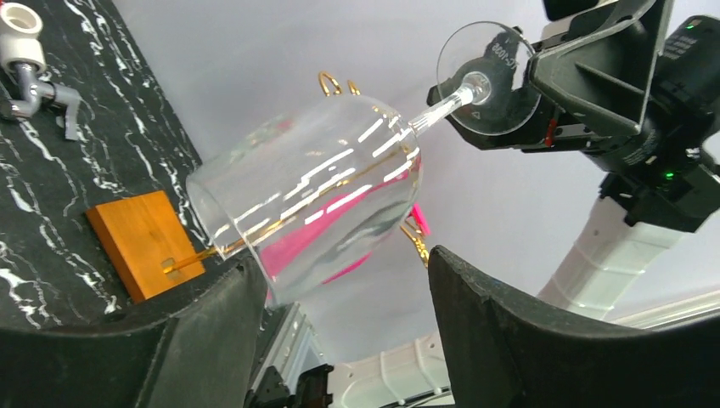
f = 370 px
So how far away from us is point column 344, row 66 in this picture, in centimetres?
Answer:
65.1 centimetres
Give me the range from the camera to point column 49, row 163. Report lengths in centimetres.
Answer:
40.7 centimetres
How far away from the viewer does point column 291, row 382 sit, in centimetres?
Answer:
68.5 centimetres
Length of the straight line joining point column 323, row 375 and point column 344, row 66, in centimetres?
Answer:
50.6 centimetres
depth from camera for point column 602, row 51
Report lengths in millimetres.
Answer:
213 millimetres
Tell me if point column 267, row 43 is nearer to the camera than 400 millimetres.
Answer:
No
